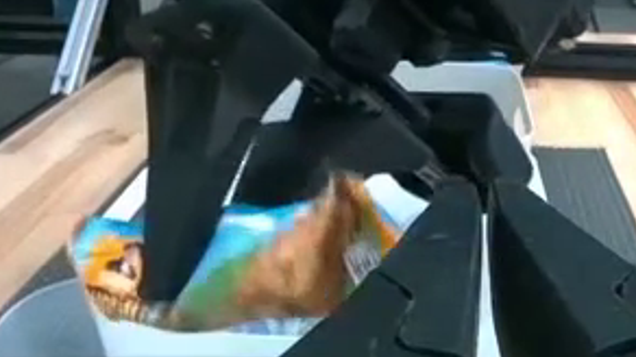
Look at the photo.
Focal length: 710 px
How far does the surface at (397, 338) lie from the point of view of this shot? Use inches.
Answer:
~2.5 in
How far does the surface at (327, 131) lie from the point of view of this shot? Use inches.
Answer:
~8.5 in
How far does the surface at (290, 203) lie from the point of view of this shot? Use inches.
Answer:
~8.1 in
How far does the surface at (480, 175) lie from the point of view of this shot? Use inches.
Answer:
~9.2 in
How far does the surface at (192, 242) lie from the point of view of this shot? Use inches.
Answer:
~7.6 in
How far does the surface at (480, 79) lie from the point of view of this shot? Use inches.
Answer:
~19.5 in
